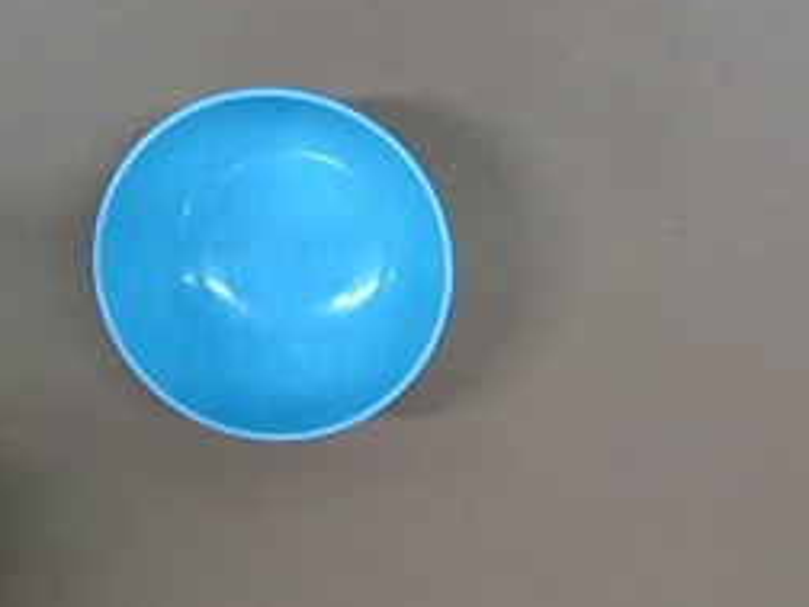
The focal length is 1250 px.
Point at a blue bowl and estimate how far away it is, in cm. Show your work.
Location: (274, 232)
Edge pixels: (94, 263), (451, 263)
Apparent span = 451 − 94 = 357 px
True span ≈ 13.7 cm
Depth = focal length × true span ÷ apparent span = 1250 × 13.7 ÷ 357 = 48.0 cm
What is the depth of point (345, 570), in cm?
54.3
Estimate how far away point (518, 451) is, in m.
0.53
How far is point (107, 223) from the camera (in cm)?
47.5
